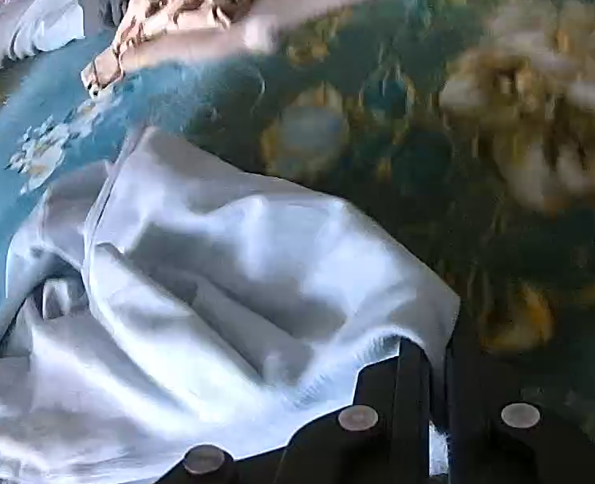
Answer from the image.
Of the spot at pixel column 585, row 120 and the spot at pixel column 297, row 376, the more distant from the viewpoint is the spot at pixel column 585, row 120.
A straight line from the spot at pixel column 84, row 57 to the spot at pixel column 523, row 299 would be 69.2 centimeters long.
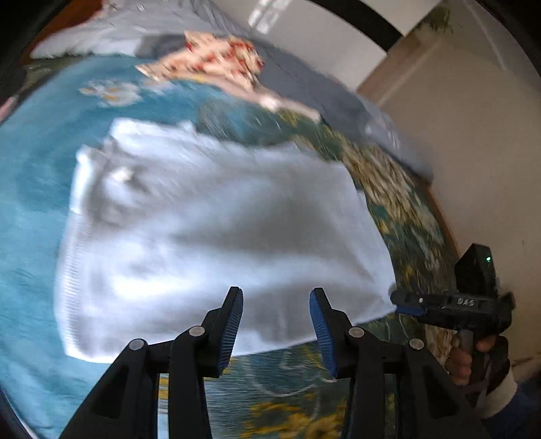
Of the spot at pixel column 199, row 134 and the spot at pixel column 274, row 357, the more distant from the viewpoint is the spot at pixel column 199, row 134.
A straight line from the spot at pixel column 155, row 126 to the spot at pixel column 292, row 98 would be 36.3 centimeters long.
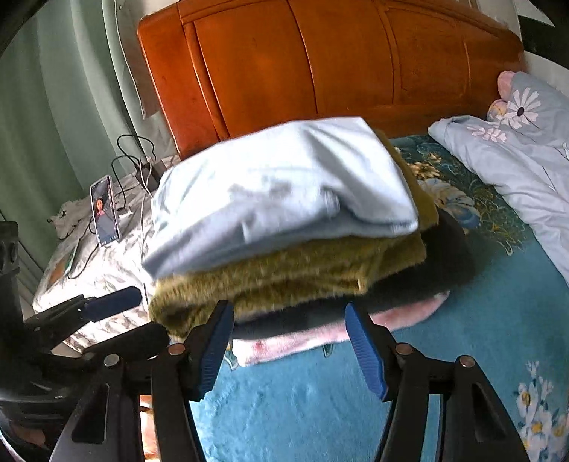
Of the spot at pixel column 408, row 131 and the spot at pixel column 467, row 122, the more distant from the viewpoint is the spot at pixel column 408, row 131.
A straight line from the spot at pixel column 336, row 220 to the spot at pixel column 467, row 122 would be 71.8 centimeters long.
